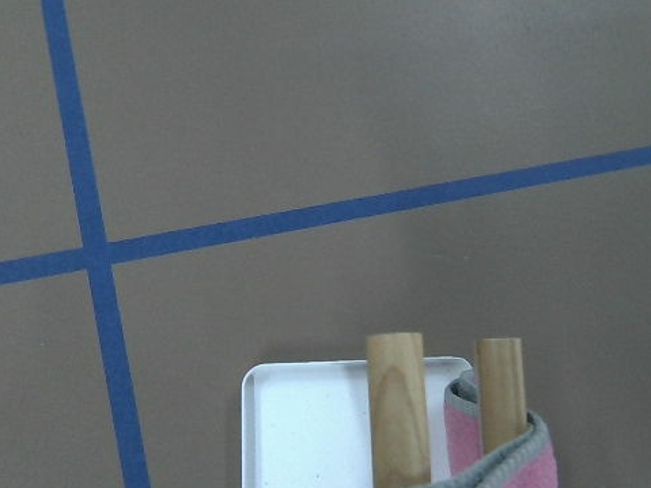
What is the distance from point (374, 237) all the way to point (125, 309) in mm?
118

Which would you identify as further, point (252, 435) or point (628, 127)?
point (628, 127)

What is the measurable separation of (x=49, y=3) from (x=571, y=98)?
26.5cm

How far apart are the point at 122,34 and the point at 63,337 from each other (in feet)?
0.475

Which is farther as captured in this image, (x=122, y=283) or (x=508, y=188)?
(x=508, y=188)

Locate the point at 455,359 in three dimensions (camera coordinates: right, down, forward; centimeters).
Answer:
(6.2, 5.5, 29.3)

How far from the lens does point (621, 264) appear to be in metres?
0.319

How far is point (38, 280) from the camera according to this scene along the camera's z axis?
0.919ft

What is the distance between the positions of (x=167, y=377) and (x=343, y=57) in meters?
0.177

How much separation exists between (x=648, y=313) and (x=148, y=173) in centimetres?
25.7

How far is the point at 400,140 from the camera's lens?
0.318 meters

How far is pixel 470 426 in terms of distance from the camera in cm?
18.7

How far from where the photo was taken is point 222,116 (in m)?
0.309

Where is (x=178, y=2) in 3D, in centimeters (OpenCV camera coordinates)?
(-7.1, -11.8, 31.9)

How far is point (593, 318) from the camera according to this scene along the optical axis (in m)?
0.310

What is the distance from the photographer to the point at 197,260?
291 mm

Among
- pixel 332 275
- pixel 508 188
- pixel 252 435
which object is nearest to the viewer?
pixel 252 435

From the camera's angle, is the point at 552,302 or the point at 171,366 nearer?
the point at 171,366

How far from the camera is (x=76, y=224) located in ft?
0.945

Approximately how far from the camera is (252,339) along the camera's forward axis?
286 mm

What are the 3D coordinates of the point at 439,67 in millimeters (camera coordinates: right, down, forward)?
(60, -92, 331)

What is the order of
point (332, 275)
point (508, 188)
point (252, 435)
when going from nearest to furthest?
1. point (252, 435)
2. point (332, 275)
3. point (508, 188)

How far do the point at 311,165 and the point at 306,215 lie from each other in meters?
0.026
